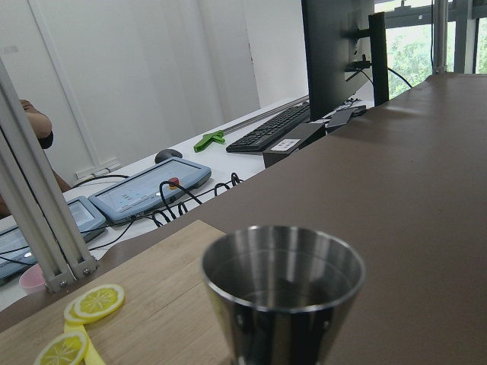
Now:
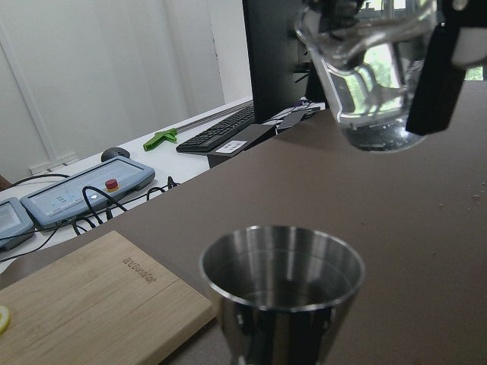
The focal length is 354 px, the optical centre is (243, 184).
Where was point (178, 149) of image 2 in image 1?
[228, 149]
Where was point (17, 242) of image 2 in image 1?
[92, 236]
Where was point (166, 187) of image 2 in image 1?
[229, 183]
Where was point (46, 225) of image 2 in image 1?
[117, 220]
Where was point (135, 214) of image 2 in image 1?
[208, 208]
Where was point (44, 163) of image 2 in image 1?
[88, 168]
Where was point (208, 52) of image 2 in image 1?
[244, 57]
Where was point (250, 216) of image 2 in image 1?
[325, 205]
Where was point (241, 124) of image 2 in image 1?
[287, 124]
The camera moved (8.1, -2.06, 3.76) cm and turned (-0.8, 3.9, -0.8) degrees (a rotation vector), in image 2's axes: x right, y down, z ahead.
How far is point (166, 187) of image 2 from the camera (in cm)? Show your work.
In image 1: (229, 183)
Lens distortion: small
With the camera's turn undone = (229, 183) rotated by (0.8, -3.9, 0.8) degrees = (205, 178)
Disparity in x = 205 - 166 = 39 px
Pixels from centre = 205 - 243 = -38 px
Depth = (focal length * move right - pixels from centre * move ahead) / disparity = (354 * 8.1 - (-38) * 3.76) / 39 = (2867.4 - (-142.88)) / 39 = 3010.28 / 39 = 77.2 cm
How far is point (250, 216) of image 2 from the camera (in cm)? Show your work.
In image 1: (325, 205)
Lens distortion: small
With the camera's turn undone = (325, 205) rotated by (0.8, -3.9, 0.8) degrees = (300, 201)
Disparity in x = 300 - 250 = 50 px
Pixels from centre = 300 - 243 = 57 px
Depth = (focal length * move right - pixels from centre * move ahead) / disparity = (354 * 8.1 - 57 * 3.76) / 50 = (2867.4 - 214.32) / 50 = 2653.08 / 50 = 53.1 cm
